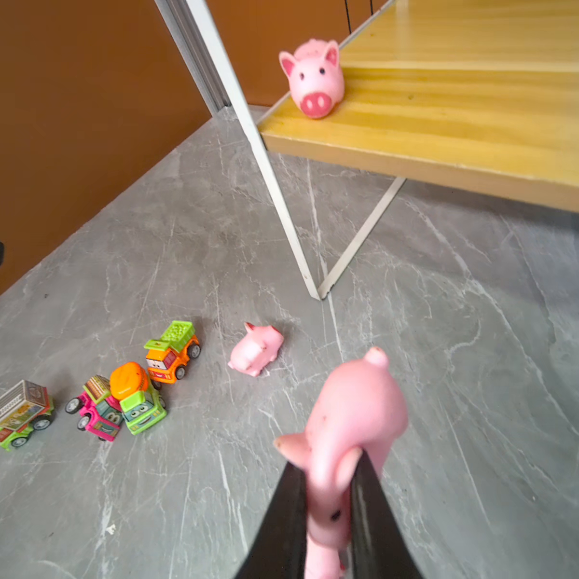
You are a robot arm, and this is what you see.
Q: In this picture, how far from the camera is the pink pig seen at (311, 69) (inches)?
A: 6.9 inches
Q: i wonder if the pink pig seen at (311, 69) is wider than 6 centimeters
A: no
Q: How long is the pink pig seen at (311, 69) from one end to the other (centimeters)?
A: 4.2 centimeters
